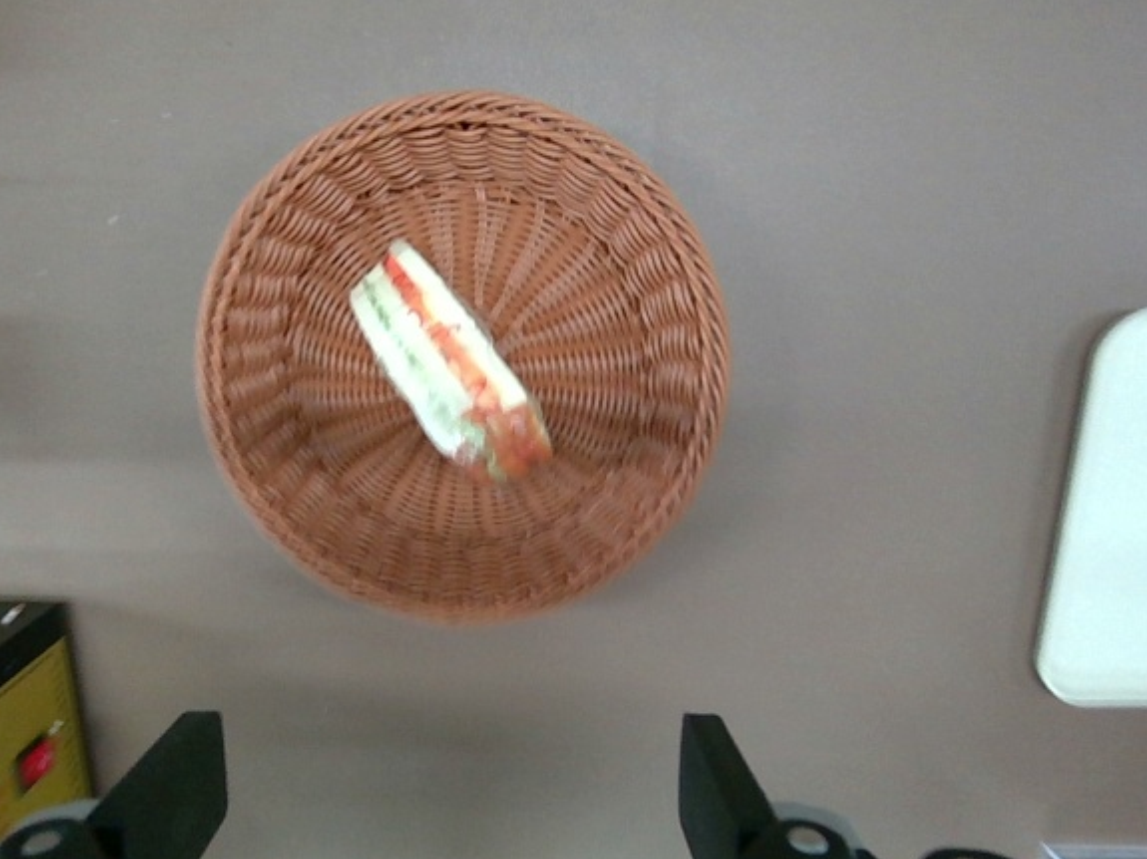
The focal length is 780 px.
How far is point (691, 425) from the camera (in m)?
0.439
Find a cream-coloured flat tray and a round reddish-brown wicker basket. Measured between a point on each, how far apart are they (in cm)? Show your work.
Cream-coloured flat tray: at (1098, 519), depth ≈ 49.9 cm
Round reddish-brown wicker basket: at (601, 357), depth ≈ 46.4 cm
Difference across the image ≈ 34.1 cm
Depth difference = 49.9 - 46.4 = 3.5 cm
Total distance = √(difference across the image² + depth difference²) = √(34.1² + 3.5²) = 34.3 cm
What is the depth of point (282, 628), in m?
0.529
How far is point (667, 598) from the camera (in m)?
0.519
